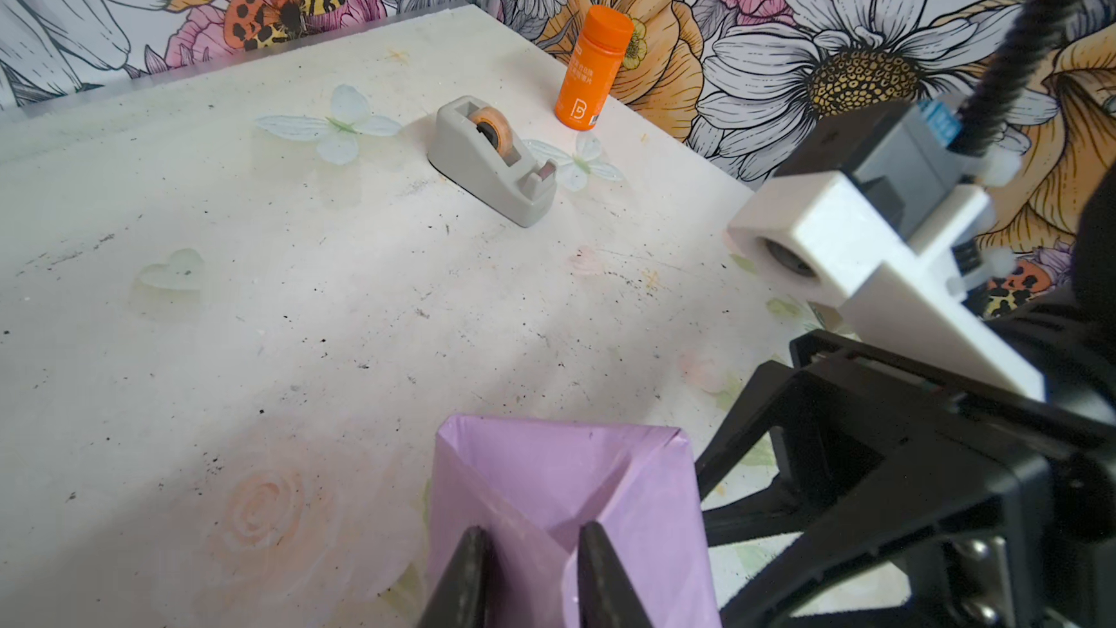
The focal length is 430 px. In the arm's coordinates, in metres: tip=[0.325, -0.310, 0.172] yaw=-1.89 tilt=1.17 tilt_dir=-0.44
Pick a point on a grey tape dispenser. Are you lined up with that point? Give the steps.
Grey tape dispenser: pixel (494, 163)
Where the gripper would land, going straight down: (531, 555)
Offset right in the picture ~ 0.001 m
Offset up in the picture ~ 0.305 m
Picture right, in the arm's axes = (cos(yaw), sin(yaw)) = (cos(-1.89), sin(-1.89)) = (-0.314, -0.949)
Picture up, in the arm's axes = (-sin(yaw), cos(yaw)) = (0.949, -0.314)
Move = offset right * picture right + offset up * picture up = 0.001 * (-0.314, -0.949) + 0.305 * (0.949, -0.314) = (0.289, -0.097) m
Target = tip + move = (0.325, -0.310) + (0.289, -0.097) = (0.614, -0.407) m
Length of the move = sqrt(0.289**2 + (-0.097)**2) = 0.305 m
Lined up (within 0.02 m)? 0.305 >= 0.02, so no
